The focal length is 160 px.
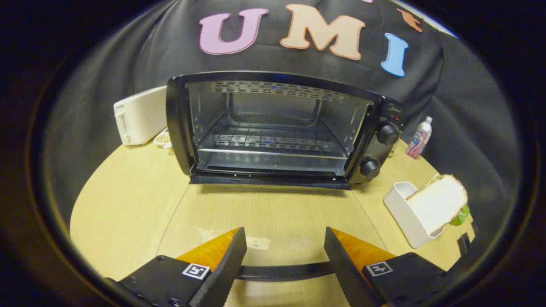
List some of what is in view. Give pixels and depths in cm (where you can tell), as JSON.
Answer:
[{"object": "white holder", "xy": [403, 216], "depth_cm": 18.7}, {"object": "small bottle", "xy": [420, 137], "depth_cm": 41.1}, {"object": "white box", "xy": [139, 114]}, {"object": "black toaster oven", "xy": [283, 127]}]

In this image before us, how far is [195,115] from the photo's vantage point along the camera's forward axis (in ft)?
0.673

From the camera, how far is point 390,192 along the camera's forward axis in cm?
23.3

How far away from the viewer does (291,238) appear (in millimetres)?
181

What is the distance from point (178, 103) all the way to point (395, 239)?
39.1cm

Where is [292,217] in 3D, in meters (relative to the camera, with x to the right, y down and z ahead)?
(0.026, 0.104, 0.213)

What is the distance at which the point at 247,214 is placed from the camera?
21.1cm

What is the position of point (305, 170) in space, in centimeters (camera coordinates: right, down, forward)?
(5.2, 3.2, 25.2)

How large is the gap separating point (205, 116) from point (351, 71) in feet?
2.181

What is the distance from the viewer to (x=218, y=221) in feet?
0.637

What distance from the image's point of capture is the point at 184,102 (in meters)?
0.172

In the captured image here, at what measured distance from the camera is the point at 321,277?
0.415 feet

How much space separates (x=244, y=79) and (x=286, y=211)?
0.209m

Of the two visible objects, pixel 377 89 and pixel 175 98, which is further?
pixel 377 89

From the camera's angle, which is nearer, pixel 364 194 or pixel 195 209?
pixel 195 209

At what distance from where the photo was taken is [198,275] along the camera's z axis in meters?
0.053

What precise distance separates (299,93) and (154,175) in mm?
311

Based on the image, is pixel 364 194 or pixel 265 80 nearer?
pixel 265 80
